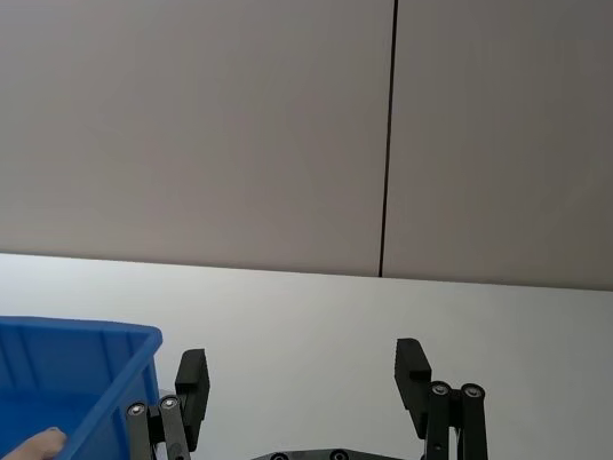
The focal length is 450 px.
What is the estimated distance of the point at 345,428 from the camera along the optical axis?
35.0 cm

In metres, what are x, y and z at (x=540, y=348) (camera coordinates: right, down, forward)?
(0.231, 0.117, 0.449)

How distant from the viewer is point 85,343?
1.179 feet

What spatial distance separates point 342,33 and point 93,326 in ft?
1.277

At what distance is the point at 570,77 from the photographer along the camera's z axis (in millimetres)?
475

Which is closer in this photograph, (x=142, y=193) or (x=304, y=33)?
(x=304, y=33)

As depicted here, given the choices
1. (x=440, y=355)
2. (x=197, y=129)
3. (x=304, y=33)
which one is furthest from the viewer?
(x=197, y=129)

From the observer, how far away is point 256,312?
0.511m

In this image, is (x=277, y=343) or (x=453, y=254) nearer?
(x=277, y=343)

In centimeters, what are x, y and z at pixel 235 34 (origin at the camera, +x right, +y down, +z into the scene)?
(-8.2, -22.3, 51.5)

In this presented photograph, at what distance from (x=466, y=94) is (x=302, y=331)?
0.312 metres

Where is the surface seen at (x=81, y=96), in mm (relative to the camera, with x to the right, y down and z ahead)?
(-287, -170, 566)

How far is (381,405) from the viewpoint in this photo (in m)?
0.375

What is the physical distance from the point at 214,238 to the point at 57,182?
0.770ft

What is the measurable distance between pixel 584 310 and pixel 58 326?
536mm

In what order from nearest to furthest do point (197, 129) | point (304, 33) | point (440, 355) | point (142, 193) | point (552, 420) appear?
point (552, 420) < point (440, 355) < point (304, 33) < point (197, 129) < point (142, 193)

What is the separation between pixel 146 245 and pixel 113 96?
205mm

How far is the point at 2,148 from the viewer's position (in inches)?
23.86

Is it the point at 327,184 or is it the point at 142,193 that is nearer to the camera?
the point at 327,184

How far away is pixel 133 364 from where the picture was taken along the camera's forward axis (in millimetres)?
314

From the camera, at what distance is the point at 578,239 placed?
0.536m

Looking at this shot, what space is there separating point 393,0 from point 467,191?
22.6cm

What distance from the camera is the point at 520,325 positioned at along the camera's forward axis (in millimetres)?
485
